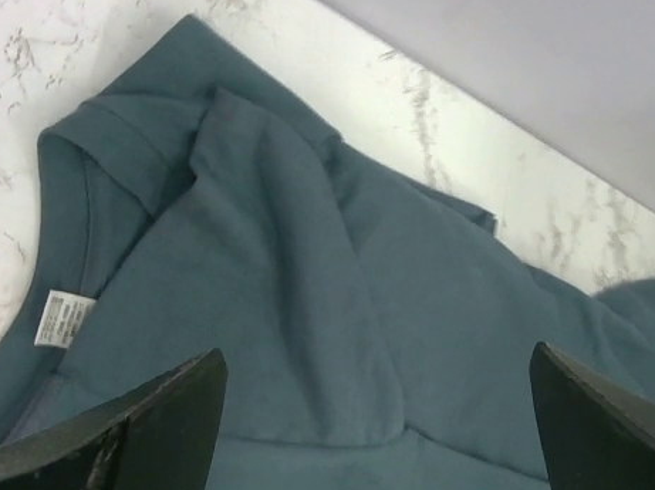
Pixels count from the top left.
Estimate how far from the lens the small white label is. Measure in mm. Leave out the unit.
267
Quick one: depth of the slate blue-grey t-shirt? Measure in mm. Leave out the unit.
313
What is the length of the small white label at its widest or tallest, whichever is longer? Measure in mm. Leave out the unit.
26
